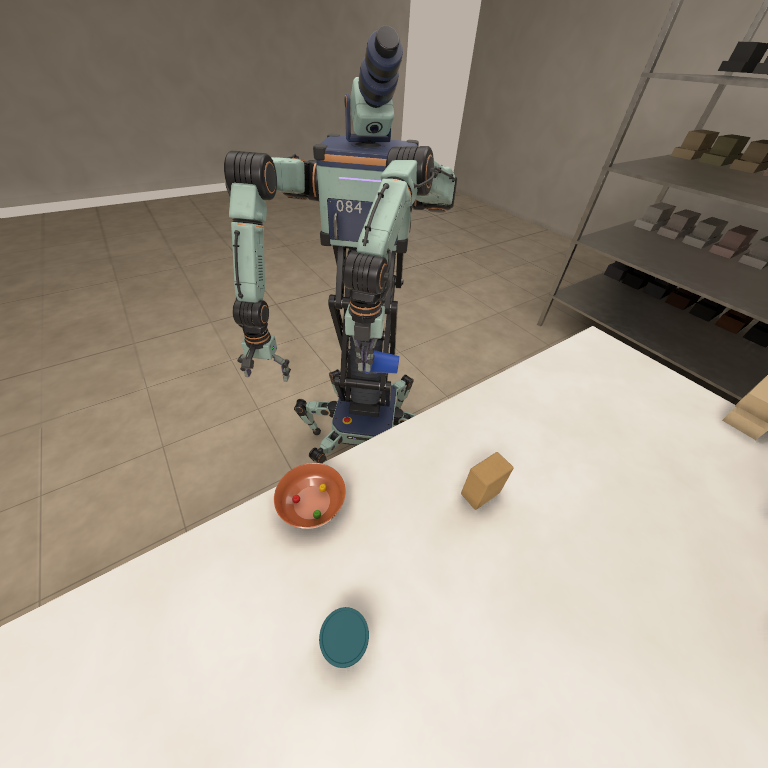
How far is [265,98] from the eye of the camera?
5.159m

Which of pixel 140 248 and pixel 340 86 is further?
pixel 340 86

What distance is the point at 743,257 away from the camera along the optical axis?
2.308 m

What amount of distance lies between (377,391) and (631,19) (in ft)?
14.696

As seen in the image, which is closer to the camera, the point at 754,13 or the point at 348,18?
the point at 754,13

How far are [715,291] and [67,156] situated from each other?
678.5 cm

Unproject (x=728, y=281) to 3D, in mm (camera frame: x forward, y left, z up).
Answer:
(2143, -2114, 629)

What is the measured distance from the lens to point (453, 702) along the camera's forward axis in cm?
65.9

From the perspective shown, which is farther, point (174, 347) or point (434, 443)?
point (174, 347)

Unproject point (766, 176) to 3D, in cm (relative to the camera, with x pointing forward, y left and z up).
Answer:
(219.7, -240.6, 130.5)

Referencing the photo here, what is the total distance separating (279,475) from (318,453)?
0.358 metres

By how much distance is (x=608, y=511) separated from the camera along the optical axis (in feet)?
3.121

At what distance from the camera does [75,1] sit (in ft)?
12.316

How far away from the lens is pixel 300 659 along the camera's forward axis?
2.277 ft

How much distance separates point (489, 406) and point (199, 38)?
20.089 feet

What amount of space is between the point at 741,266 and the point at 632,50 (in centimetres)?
264.7

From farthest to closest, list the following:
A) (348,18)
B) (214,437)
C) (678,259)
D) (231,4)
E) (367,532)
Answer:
(348,18) > (231,4) > (678,259) > (214,437) > (367,532)

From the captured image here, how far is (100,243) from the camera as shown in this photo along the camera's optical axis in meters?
3.770

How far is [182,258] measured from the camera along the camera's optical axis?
11.841ft

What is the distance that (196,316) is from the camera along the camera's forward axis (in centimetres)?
288.5

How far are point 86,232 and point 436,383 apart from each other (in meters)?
4.377

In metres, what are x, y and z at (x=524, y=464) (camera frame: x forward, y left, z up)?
(1.047, -0.421, -0.241)

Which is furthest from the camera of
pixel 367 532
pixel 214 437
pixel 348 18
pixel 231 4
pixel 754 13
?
pixel 348 18
